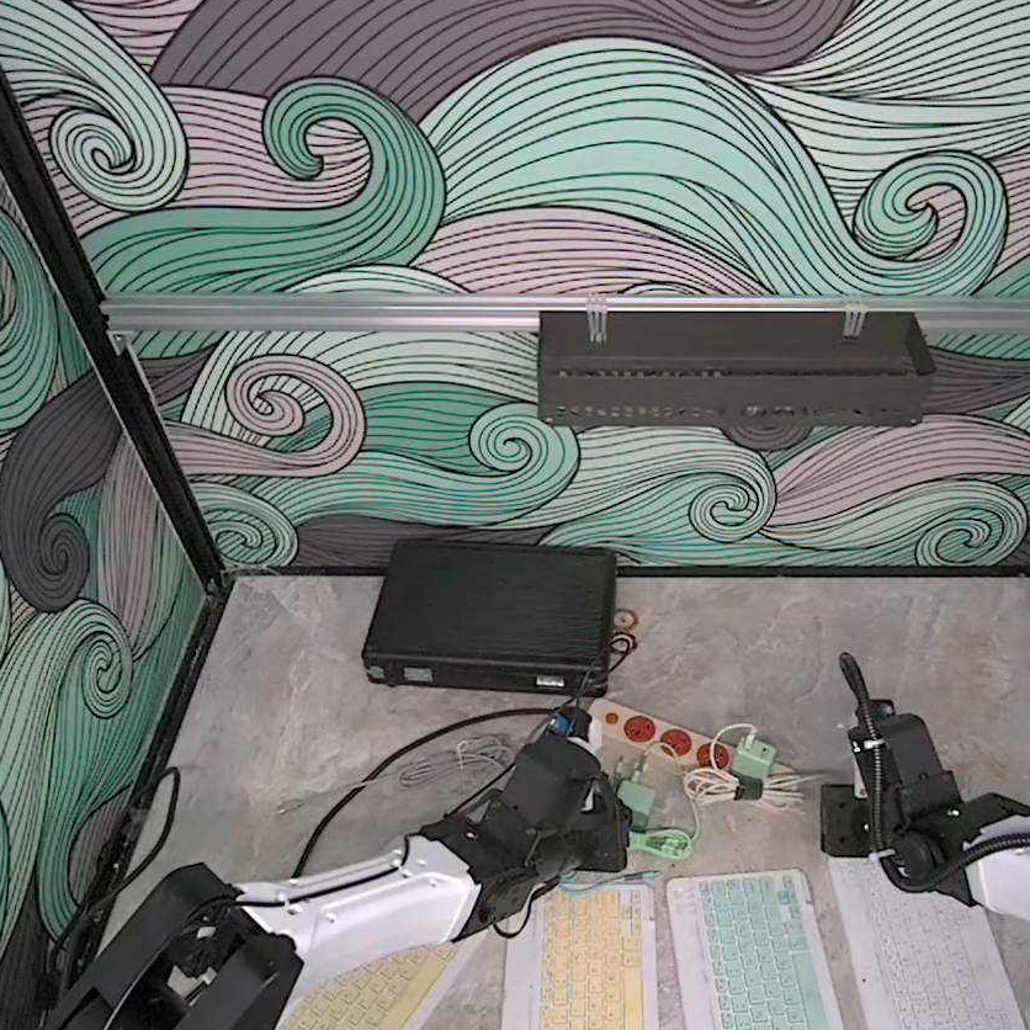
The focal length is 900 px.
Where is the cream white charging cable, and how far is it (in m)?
(801, 753), 1.043 m
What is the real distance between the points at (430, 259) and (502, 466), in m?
0.28
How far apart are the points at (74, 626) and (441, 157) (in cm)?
62.0
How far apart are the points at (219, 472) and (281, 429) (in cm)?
12.1
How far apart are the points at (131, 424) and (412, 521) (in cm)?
35.6
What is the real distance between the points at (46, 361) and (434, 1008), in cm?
76.0
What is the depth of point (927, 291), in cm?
97.3
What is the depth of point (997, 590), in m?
1.22
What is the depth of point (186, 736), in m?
1.07
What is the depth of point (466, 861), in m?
0.64
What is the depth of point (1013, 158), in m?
0.87
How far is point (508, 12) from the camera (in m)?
0.79
